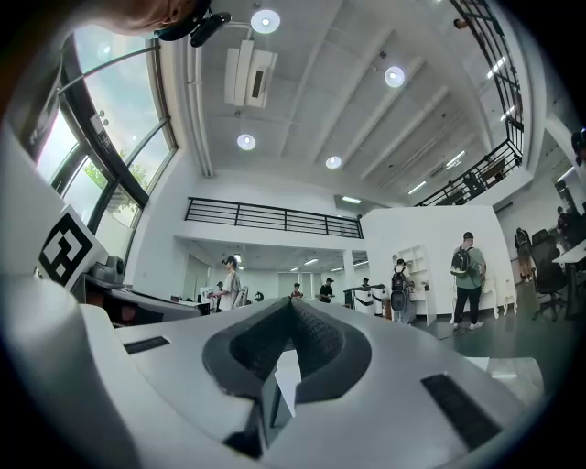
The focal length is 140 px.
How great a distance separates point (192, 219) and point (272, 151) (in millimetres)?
3691

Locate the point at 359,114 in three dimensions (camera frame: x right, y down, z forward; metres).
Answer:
(2.192, -3.896, 3.531)

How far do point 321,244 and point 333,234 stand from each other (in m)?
0.81

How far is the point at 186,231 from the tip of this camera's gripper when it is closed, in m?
4.10

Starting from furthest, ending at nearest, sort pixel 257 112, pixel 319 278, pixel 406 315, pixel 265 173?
pixel 319 278 > pixel 265 173 > pixel 257 112 > pixel 406 315

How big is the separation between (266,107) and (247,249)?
15.269 feet

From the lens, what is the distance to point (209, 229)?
3.30 m

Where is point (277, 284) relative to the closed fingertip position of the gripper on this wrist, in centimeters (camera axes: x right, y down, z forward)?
(-87.6, 291.8, 738.2)

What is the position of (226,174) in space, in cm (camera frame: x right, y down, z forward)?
(-231.9, -198.8, 432.3)

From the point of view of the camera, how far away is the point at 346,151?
16.117 feet

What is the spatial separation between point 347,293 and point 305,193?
11.796ft

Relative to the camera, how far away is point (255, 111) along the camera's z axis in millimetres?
3411

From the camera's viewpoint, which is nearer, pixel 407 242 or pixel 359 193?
pixel 407 242

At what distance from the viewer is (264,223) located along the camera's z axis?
408.2 cm

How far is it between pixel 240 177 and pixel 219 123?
6.741 ft

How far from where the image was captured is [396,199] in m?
6.43

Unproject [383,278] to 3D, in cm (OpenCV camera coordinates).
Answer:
(269.8, 139.2, 362.8)

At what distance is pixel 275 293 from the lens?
286.75 inches

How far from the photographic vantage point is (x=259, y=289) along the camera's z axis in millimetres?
7174

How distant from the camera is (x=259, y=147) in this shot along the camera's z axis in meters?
4.65

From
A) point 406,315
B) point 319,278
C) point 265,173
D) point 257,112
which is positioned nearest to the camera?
point 406,315

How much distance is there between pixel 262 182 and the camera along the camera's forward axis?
15.109 feet

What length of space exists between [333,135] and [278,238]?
4.17 metres

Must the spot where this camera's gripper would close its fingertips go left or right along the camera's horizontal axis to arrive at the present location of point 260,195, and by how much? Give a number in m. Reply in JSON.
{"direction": "left", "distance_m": 1.081}

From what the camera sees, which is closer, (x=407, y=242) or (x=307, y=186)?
(x=407, y=242)

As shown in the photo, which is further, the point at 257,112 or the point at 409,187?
the point at 409,187

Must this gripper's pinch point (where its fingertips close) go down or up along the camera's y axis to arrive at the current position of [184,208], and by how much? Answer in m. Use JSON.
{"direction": "up", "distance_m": 0.740}
